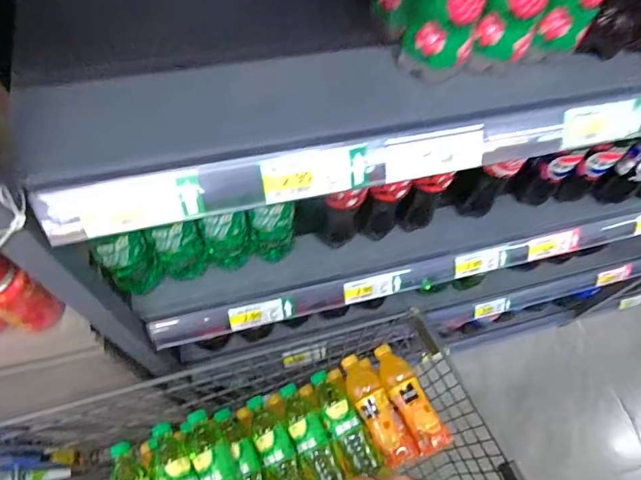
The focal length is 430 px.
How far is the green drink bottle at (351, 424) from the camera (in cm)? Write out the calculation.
Opposite edges: (323, 371), (367, 476)
Real size ~ 20.7 cm
Size in the image = sqrt((367 - 323)**2 + (476 - 371)**2) = 114 px
Distance from the camera = focal length * real size / size in the image = 430 * 20.7 / 114 = 78.1 cm
